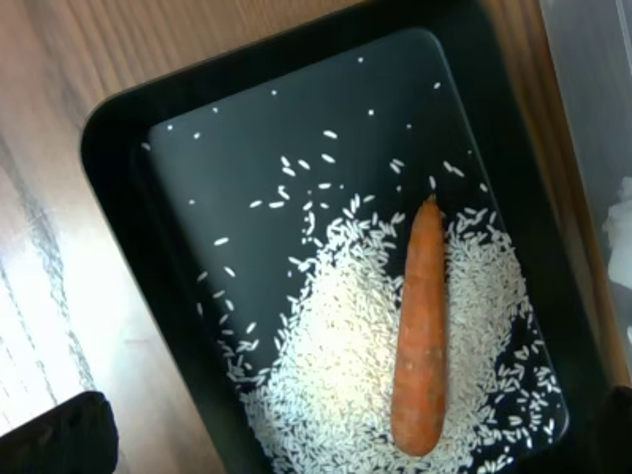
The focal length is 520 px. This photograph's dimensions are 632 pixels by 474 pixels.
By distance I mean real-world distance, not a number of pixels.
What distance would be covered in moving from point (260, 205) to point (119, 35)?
0.105m

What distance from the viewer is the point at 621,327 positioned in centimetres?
28.3

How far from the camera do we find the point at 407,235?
0.270 m

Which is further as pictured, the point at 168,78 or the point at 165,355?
the point at 165,355

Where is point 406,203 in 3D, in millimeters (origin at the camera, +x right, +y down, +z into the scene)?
(48, -17, 268)

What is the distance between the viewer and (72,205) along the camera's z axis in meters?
0.260

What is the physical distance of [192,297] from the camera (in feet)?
0.874

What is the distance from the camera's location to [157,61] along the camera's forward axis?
254mm

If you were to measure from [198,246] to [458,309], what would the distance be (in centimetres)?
14.1

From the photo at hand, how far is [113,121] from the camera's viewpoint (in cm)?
23.1

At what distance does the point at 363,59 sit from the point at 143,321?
17.4cm

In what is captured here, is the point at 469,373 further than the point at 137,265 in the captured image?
Yes

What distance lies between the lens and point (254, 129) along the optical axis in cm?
25.9

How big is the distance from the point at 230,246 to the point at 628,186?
0.212m

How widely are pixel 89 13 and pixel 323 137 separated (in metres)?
0.125

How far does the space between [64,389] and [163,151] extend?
132mm

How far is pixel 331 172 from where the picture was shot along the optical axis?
0.264 metres

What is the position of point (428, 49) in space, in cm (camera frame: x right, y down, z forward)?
(5.8, -9.6, 26.1)

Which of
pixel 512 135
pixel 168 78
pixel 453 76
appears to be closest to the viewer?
pixel 168 78

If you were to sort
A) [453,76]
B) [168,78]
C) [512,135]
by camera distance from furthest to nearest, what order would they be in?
[453,76]
[512,135]
[168,78]

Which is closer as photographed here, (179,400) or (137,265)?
(137,265)

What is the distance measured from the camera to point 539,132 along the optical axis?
273 mm

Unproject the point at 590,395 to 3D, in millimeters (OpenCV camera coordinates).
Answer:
(149, 86, 269)
